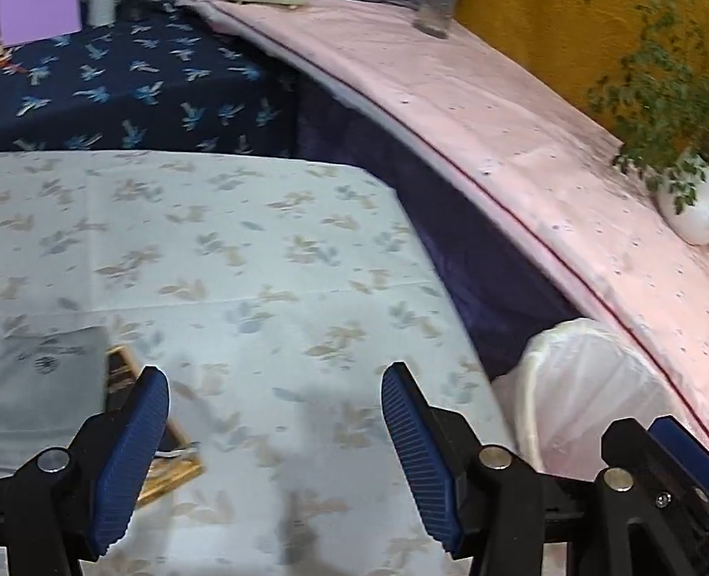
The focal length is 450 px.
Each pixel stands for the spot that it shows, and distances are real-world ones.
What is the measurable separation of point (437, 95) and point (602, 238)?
0.335m

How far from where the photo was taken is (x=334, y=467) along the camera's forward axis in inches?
9.98

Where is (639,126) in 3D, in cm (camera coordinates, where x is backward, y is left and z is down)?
(-58.3, -47.9, -24.3)

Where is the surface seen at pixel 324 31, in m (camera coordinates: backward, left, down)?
(-0.728, 0.039, -0.472)

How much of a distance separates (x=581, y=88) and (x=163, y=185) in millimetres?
1025

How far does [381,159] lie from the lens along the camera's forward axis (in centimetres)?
74.5

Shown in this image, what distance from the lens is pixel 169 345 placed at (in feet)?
0.884

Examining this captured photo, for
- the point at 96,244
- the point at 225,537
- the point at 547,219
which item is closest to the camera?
the point at 225,537

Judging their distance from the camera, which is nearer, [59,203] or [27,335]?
[27,335]

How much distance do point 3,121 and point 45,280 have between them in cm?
32.3

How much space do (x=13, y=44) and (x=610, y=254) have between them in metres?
0.987

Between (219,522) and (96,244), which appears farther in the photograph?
(96,244)

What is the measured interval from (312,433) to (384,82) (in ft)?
1.589

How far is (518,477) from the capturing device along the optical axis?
77 millimetres

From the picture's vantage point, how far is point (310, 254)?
0.365 m

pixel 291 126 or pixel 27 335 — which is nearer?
pixel 27 335

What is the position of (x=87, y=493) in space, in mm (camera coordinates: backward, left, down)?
(-64, 46, 39)

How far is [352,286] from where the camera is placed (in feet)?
1.170

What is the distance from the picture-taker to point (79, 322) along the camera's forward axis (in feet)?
0.837

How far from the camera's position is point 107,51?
0.593 m

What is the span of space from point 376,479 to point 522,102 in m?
0.790

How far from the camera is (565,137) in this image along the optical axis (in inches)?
28.74

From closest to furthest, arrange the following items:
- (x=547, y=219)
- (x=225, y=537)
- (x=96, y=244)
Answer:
(x=225, y=537) → (x=96, y=244) → (x=547, y=219)
